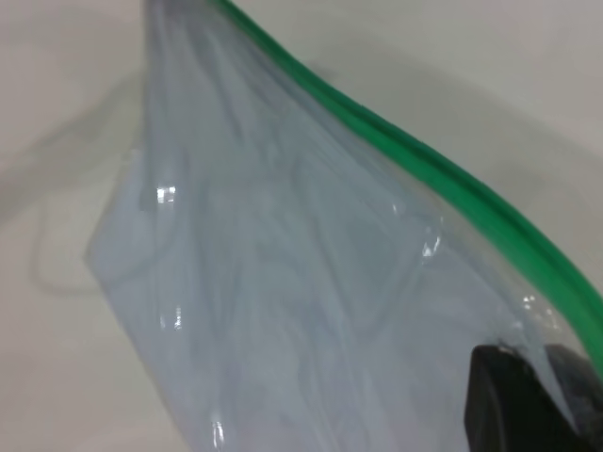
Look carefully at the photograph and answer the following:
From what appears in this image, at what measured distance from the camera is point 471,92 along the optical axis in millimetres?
307

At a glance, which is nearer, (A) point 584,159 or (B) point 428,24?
(A) point 584,159

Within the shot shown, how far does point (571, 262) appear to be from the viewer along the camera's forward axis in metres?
0.251

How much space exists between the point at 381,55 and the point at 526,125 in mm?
100

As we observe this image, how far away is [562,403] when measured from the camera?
117 mm

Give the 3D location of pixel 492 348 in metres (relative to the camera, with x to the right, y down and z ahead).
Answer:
(0.041, 0.025, 0.122)

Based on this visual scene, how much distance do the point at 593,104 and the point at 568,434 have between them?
0.234 meters

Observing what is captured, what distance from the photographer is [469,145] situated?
29.4cm

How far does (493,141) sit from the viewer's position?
0.952 ft

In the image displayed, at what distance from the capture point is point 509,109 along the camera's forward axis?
29.5cm

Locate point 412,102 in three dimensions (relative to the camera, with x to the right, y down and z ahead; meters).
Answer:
(0.064, -0.072, 0.320)

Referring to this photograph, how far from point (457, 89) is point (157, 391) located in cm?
22.6

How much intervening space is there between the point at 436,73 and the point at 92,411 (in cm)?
26.5

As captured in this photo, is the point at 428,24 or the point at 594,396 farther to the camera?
the point at 428,24

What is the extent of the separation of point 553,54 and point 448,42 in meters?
0.057

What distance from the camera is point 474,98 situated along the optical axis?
12.01 inches

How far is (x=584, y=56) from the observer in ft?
0.961

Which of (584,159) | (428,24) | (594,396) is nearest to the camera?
(594,396)

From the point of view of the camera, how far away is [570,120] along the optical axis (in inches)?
11.02

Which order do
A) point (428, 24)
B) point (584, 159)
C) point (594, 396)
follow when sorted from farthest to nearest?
point (428, 24), point (584, 159), point (594, 396)

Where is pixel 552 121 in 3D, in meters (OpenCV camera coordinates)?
(0.125, -0.054, 0.283)

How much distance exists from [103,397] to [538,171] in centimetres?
25.3
